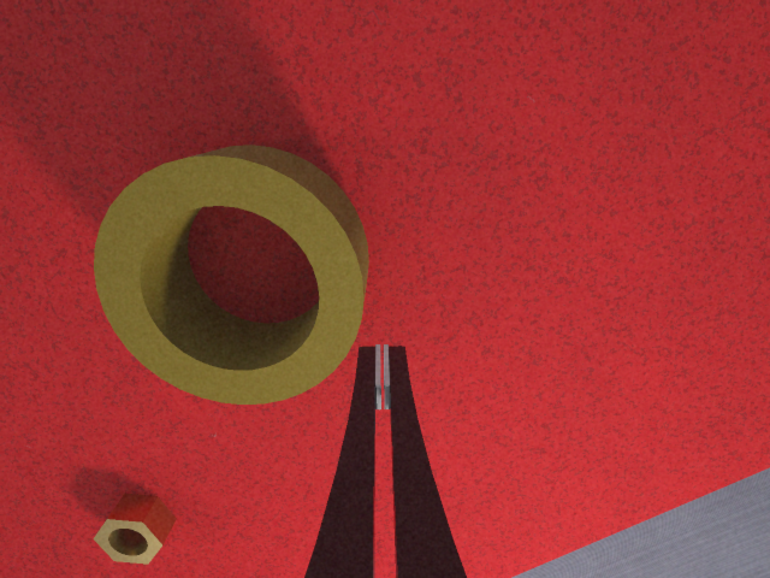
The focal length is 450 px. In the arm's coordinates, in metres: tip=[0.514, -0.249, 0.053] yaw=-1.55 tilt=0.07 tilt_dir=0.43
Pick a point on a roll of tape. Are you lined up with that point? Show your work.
Roll of tape: pixel (185, 316)
Going straight down, the gripper lands at: (386, 234)
Offset right in the picture ~ -0.098 m
Offset up in the picture ~ -0.032 m
Picture right, in the arm's axes = (cos(yaw), sin(yaw)) = (cos(-1.55), sin(-1.55)) = (0.021, -1.000)
Picture up, in the arm's axes = (-sin(yaw), cos(yaw)) = (1.000, 0.021)
Move = offset right * picture right + offset up * picture up = -0.098 * (0.021, -1.000) + (-0.032) * (1.000, 0.021) = (-0.034, 0.097) m
Goal = tip + move = (0.514, -0.249) + (-0.034, 0.097) = (0.480, -0.152) m
Length of the move = sqrt((-0.034)**2 + 0.097**2) = 0.103 m
Lined up (within 0.02 m)? 0.103 >= 0.02, so no
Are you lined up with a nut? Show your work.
Nut: pixel (137, 518)
Going straight down, the gripper lands at: (386, 234)
Offset right in the picture ~ -0.160 m
Offset up in the picture ~ -0.178 m
Picture right, in the arm's axes = (cos(yaw), sin(yaw)) = (cos(-1.55), sin(-1.55)) = (0.021, -1.000)
Picture up, in the arm's axes = (-sin(yaw), cos(yaw)) = (1.000, 0.021)
Move = offset right * picture right + offset up * picture up = -0.160 * (0.021, -1.000) + (-0.178) * (1.000, 0.021) = (-0.181, 0.156) m
Goal = tip + move = (0.514, -0.249) + (-0.181, 0.156) = (0.333, -0.093) m
Length of the move = sqrt((-0.181)**2 + 0.156**2) = 0.239 m
Lined up (within 0.02 m)? 0.239 >= 0.02, so no
